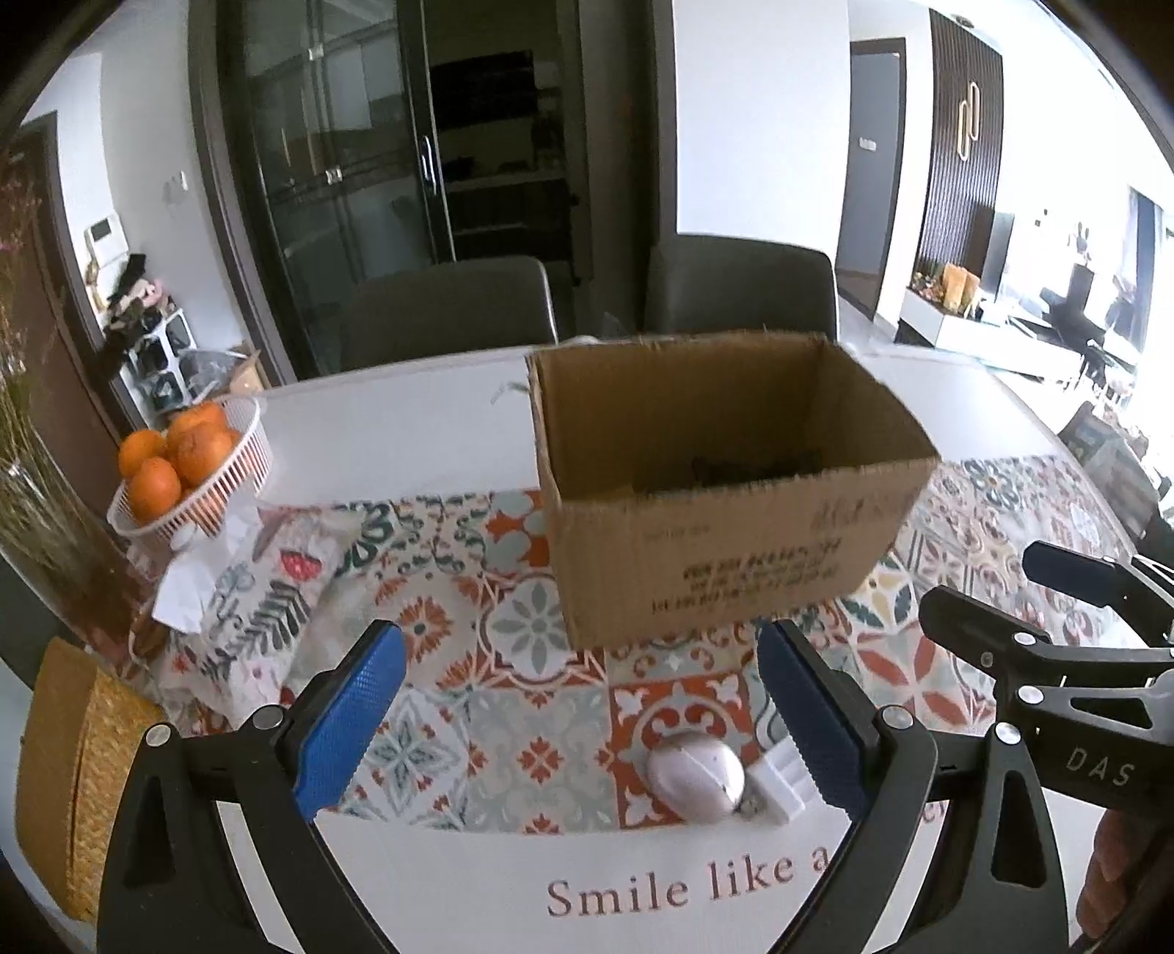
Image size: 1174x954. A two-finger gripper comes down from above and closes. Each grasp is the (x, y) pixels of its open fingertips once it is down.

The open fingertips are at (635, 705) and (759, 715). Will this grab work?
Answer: No

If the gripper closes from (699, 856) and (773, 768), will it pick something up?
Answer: No

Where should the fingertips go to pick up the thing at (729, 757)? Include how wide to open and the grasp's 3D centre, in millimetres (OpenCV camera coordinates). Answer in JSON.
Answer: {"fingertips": [[650, 731], [740, 824]], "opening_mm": 84, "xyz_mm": [67, 167, 226]}

